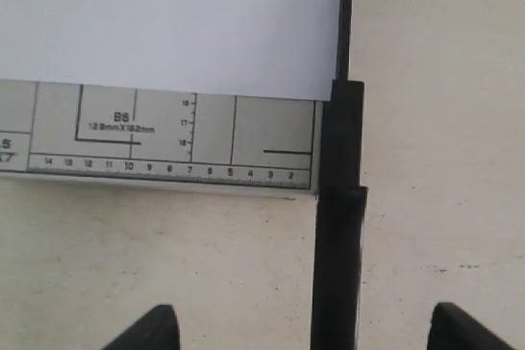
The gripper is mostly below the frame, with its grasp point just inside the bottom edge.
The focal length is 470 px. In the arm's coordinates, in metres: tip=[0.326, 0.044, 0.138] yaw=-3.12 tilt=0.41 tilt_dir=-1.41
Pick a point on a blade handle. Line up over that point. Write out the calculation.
Blade handle: pixel (337, 318)
Spot straight below the gripper: (310, 300)
Offset right in the image ≈ 0.010 m
Offset up in the image ≈ -0.006 m
Image right, in the arm's axes = (cos(yaw), sin(yaw)) = (cos(-3.12), sin(-3.12)) = (-1.000, -0.022)
Image up, in the arm's axes = (-sin(yaw), cos(yaw)) = (0.022, -1.000)
Move = offset right · image right + offset up · image up = 0.010 · (-1.000, -0.022) + (-0.006) · (0.022, -1.000) = (-0.010, 0.006) m
Goal = tip + move = (0.326, 0.044) + (-0.010, 0.006) = (0.316, 0.050) m
Length of the move = √((-0.010)² + 0.006²) = 0.012 m
Already lined up (within 0.02 m)? 0.012 < 0.02, so yes
